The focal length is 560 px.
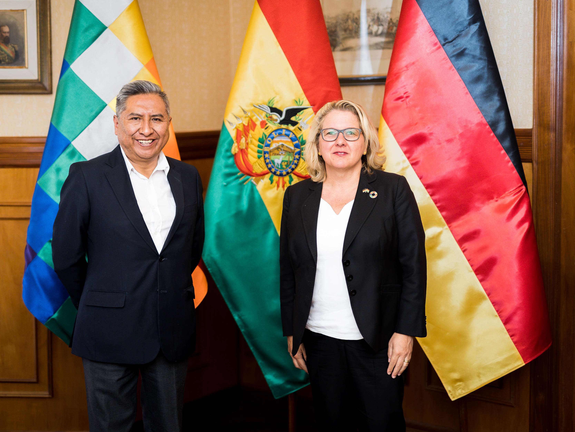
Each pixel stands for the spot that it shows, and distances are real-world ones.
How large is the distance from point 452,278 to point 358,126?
71 centimetres

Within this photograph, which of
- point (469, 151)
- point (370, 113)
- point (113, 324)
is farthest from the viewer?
point (370, 113)

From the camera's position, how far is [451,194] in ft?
6.69

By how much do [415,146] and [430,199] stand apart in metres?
0.20

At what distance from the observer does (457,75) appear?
2.01 m

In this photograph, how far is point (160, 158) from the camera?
179 cm

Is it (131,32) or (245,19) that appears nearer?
(131,32)

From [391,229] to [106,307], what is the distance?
888 mm

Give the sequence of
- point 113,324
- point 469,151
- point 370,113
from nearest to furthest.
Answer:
point 113,324 → point 469,151 → point 370,113

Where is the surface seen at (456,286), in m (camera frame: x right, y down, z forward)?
(0.62, 0.26, 2.06)

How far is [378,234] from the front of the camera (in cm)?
167

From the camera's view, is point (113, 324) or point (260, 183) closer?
point (113, 324)

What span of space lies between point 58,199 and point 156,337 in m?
0.72

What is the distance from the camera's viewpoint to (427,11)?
6.65 feet

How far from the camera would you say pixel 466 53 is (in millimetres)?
2000

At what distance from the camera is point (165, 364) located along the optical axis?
5.76 ft

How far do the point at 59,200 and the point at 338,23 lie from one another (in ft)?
4.93

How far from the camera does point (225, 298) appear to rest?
2.22 m

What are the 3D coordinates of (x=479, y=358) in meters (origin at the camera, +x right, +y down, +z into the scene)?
(0.70, 0.52, 2.06)

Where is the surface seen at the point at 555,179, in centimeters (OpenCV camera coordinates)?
(106, -14, 223)

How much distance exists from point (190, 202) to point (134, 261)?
0.87 feet

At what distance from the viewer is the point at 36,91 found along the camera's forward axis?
2384 mm

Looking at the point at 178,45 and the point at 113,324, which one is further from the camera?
the point at 178,45
